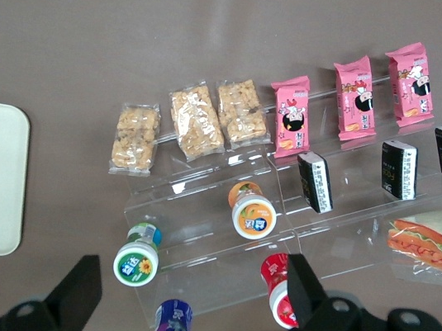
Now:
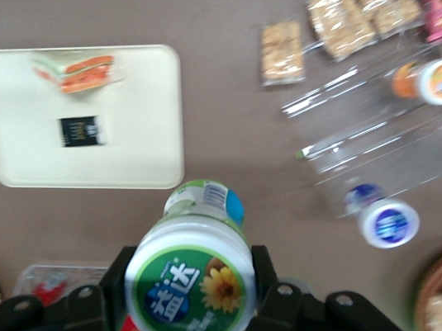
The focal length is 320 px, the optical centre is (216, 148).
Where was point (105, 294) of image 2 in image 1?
on the gripper
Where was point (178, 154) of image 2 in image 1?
[17, 221]
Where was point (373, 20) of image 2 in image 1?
[224, 128]
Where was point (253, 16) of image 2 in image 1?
[116, 95]
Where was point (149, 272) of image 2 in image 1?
out of view
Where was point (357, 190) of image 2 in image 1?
[165, 307]
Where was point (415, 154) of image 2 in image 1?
[260, 254]
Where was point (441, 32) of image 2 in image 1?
[284, 152]
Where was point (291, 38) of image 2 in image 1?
[146, 127]
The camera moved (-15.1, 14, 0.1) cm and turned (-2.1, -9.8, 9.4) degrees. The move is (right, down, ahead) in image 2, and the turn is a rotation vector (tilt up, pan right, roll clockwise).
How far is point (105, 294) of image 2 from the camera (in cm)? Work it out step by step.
In image 1: it moves with the camera, so can't triangulate
Depth ≈ 11.0 cm
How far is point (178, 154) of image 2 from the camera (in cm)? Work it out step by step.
In image 1: (17, 221)
Lens distortion: small
Without the rotation = (17, 221) rotated by (2.1, 9.8, -9.4) degrees = (99, 228)
Parallax in x = 99 - 178 = -79 px
Pixels from centre = 99 - 216 = -117 px
Depth = (focal length × move right - pixels from centre × move ahead) / parallax = (320 × (-15.1) - (-117) × 0.1) / (-79) = (-4832 - (-11.7)) / (-79) = -4820.3 / (-79) = 61.0 cm
